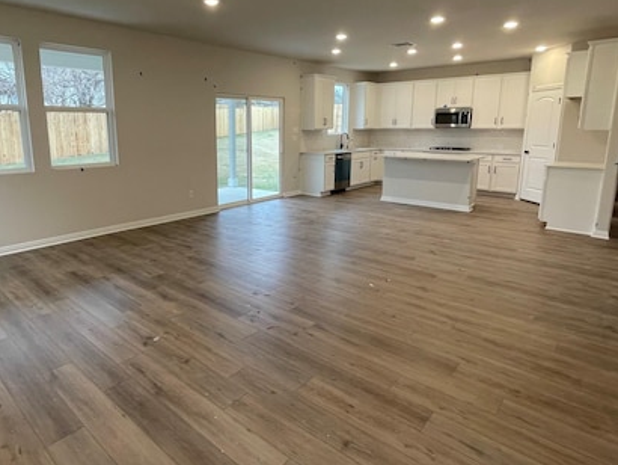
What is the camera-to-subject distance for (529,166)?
7.57 metres

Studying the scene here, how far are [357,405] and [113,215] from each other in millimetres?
4380

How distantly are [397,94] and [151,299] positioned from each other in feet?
26.4

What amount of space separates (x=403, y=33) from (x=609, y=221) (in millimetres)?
3616

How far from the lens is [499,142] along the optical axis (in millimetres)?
8759

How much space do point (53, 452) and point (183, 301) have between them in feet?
5.10

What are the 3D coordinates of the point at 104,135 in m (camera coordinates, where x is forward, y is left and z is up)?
(4.89, 2.81, 1.34)

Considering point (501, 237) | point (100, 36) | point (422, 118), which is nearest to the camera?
point (100, 36)

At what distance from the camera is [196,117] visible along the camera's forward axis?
5912 mm

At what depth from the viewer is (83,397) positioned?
205 cm

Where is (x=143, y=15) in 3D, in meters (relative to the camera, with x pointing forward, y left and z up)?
(4.20, 1.98, 2.58)

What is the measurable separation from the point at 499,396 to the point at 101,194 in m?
4.85

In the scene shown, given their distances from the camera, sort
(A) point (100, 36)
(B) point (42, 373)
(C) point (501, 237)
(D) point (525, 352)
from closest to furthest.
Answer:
(B) point (42, 373) → (D) point (525, 352) → (A) point (100, 36) → (C) point (501, 237)

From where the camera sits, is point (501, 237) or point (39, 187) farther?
point (501, 237)

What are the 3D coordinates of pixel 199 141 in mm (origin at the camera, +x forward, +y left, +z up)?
(6041, 1820, 1506)

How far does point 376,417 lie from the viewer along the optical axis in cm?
210

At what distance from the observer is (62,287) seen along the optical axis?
3.33 meters

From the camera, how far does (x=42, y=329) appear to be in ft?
8.68

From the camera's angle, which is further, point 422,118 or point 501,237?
point 422,118

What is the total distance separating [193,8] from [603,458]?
15.5 feet

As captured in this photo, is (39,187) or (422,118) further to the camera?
(422,118)

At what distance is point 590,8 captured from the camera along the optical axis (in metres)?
4.52

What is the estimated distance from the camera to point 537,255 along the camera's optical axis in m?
4.73
